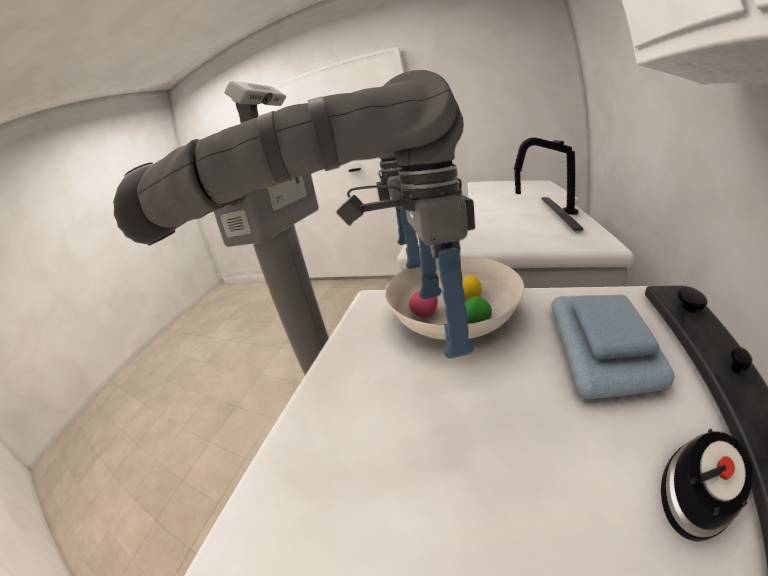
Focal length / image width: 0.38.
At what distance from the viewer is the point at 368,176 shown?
7.426 ft

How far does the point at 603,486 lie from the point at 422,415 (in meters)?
0.23

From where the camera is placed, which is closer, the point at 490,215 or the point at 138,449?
the point at 490,215

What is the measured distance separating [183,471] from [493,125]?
3.07 meters

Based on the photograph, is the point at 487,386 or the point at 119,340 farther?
the point at 119,340

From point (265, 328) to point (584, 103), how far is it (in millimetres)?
3197

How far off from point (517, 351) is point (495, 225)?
64.6 centimetres

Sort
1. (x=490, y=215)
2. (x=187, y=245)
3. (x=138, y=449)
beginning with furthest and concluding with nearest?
(x=187, y=245) > (x=138, y=449) > (x=490, y=215)

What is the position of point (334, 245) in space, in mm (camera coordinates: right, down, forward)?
(-465, -399, 2677)

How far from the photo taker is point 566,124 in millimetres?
1675

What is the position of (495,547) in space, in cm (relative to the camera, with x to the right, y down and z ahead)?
(10.0, 23.3, 17.2)

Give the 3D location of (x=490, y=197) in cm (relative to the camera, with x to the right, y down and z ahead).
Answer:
(52.2, -44.4, 131.1)

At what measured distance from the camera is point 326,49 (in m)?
1.83

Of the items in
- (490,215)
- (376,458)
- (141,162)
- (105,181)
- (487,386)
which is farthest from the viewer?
(141,162)

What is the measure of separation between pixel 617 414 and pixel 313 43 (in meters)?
2.88

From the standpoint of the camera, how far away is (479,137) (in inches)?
76.57

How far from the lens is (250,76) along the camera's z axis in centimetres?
206.0

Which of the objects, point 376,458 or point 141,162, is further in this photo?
point 141,162

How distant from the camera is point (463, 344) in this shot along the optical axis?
0.31 meters

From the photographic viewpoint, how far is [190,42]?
150.0 centimetres

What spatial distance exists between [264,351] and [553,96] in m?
2.94

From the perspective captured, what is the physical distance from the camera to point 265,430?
1.37 m

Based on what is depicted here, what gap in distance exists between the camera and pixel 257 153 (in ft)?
0.72
